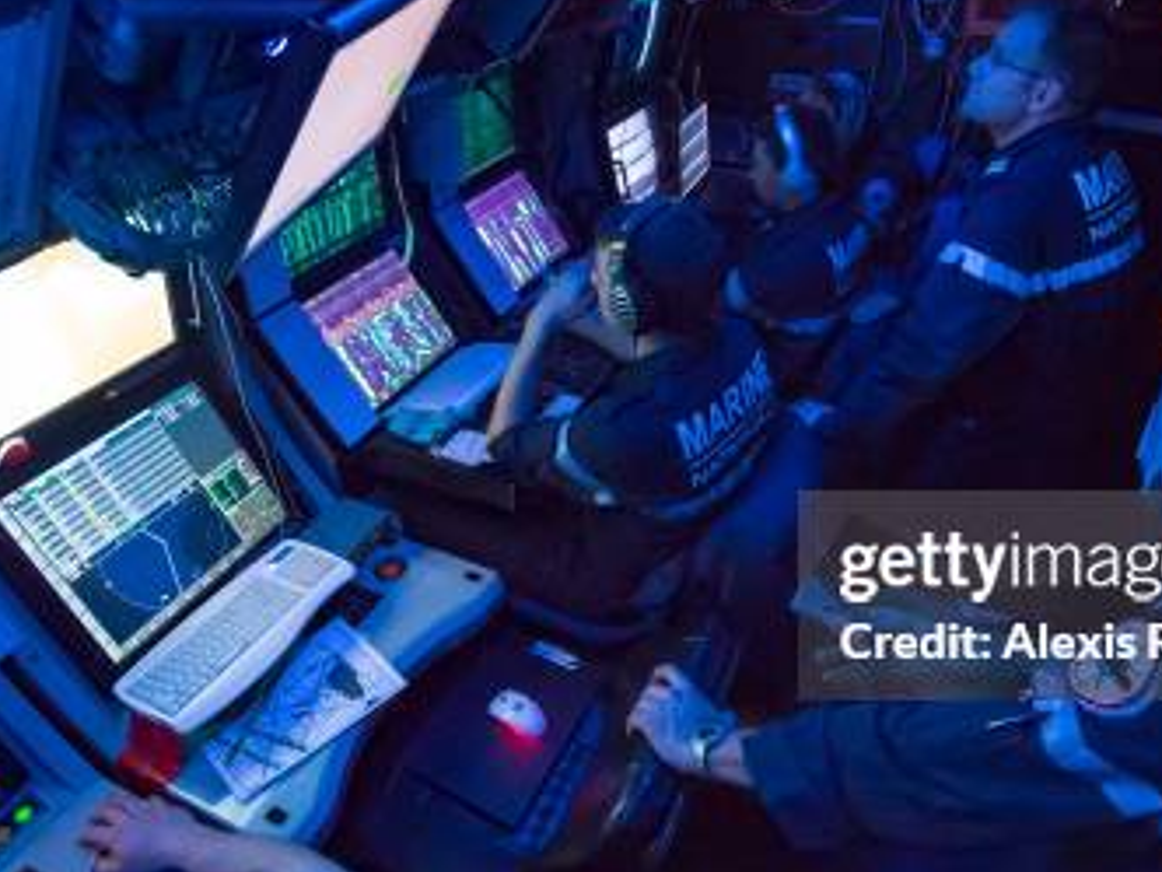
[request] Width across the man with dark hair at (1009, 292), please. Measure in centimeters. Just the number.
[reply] 41.6
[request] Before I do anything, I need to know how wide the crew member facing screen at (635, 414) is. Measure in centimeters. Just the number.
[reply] 42.3
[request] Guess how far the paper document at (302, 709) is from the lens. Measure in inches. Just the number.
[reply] 61.7
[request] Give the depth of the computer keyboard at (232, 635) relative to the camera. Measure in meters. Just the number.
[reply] 1.564
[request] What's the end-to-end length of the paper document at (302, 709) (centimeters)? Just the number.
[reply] 27.1
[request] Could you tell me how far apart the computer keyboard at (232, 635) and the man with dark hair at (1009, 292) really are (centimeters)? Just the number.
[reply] 145.6
